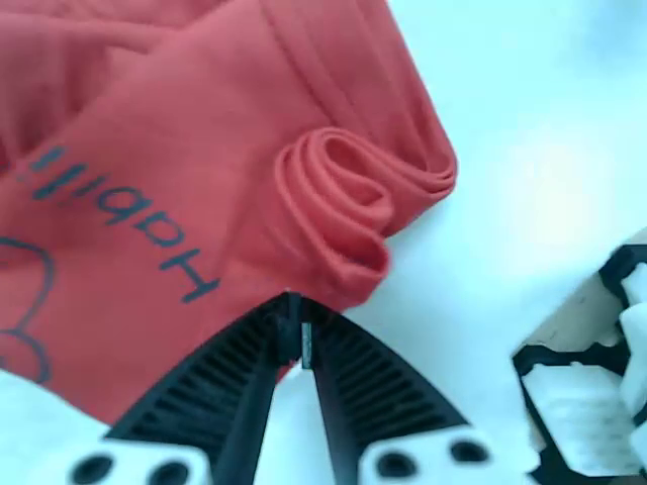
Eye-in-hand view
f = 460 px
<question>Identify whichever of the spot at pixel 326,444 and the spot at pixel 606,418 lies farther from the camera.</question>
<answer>the spot at pixel 326,444</answer>
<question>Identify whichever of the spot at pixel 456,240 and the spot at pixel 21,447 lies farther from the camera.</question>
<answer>the spot at pixel 21,447</answer>
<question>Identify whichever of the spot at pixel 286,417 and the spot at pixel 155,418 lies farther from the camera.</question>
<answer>the spot at pixel 286,417</answer>
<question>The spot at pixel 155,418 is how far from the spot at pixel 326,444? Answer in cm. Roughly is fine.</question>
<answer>15 centimeters</answer>
